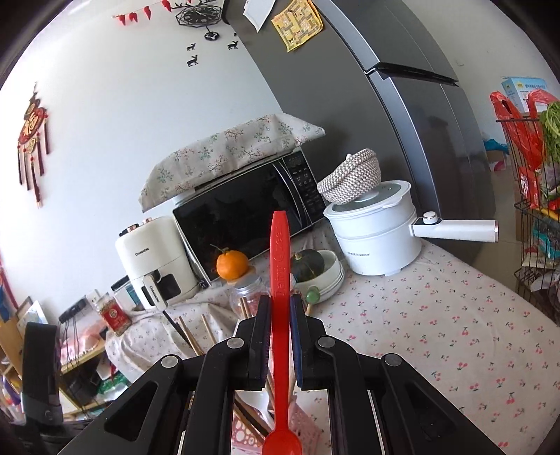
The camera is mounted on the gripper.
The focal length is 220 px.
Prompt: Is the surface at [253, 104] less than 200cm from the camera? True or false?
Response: True.

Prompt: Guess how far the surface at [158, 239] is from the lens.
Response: 60.4cm.

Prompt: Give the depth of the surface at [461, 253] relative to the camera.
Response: 58.1cm.

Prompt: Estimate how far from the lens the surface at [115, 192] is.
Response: 72.8cm.

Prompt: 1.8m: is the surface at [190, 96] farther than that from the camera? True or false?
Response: False.

